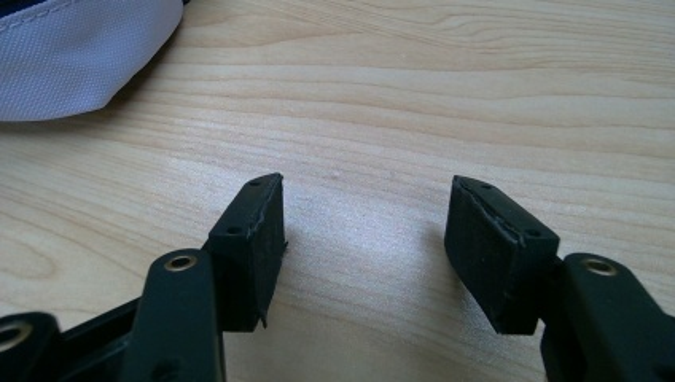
Query: Does the point at (390,237) fall at a range of less than 44 mm from the camera?
Options: Yes | No
Result: No
Query: Need depth of the point at (142,279) from the camera.
Options: 146 mm | 102 mm
Result: 102 mm
Query: I want the depth gap: how far behind the point at (120,116) is the point at (452,23)?
Options: 29 mm | 57 mm
Result: 29 mm
Query: Work out how far the point at (279,180) is from the camera's viewpoint.
Options: 16 mm | 91 mm | 29 mm | 51 mm
Result: 91 mm
